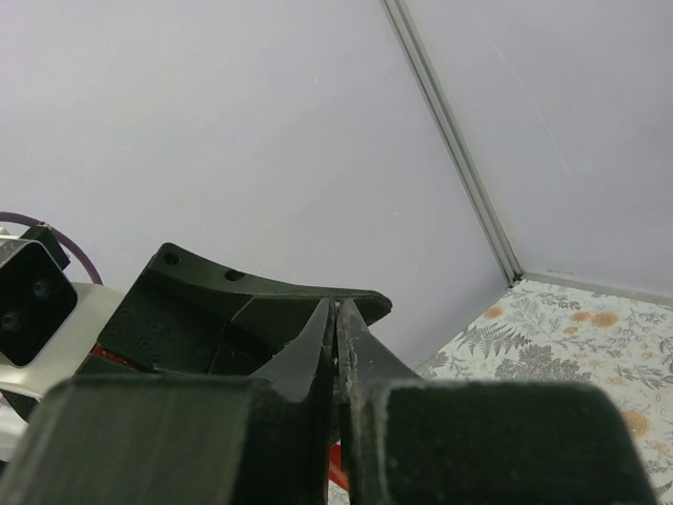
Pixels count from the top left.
depth order pixel (x=40, y=297) vs pixel (x=631, y=89) - farther:
Pixel (x=631, y=89).
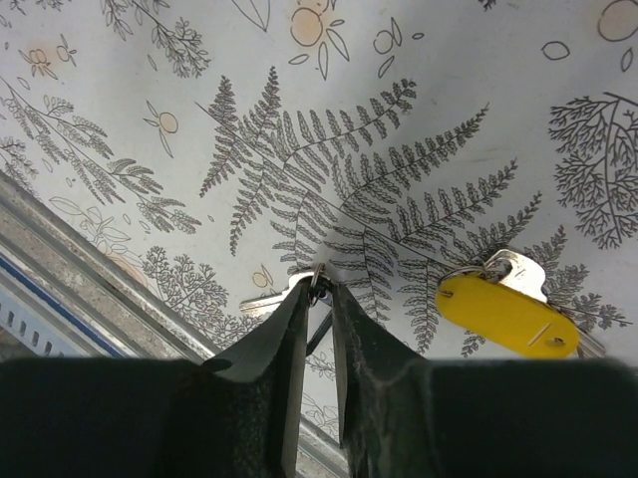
depth order pixel (x=432, y=166) vs pixel (x=115, y=376) - farther:
Pixel (x=432, y=166).
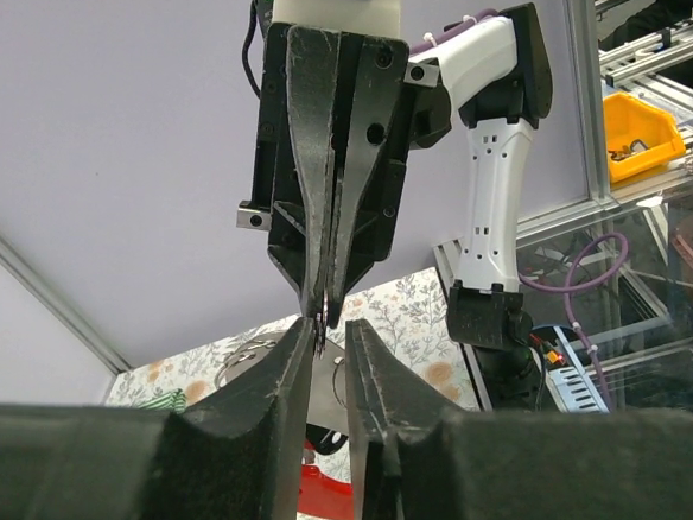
depth order pixel (x=458, y=96) vs pixel (x=112, y=10) - farther:
Pixel (x=112, y=10).
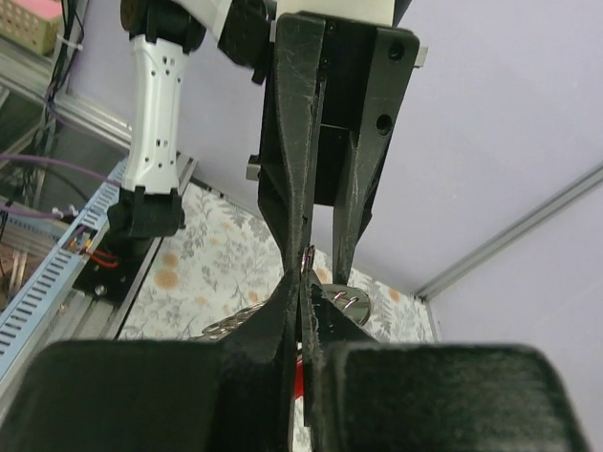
depth order pixel (x=418, y=298) vs pixel (x=427, y=398) - farther:
Pixel (x=418, y=298).
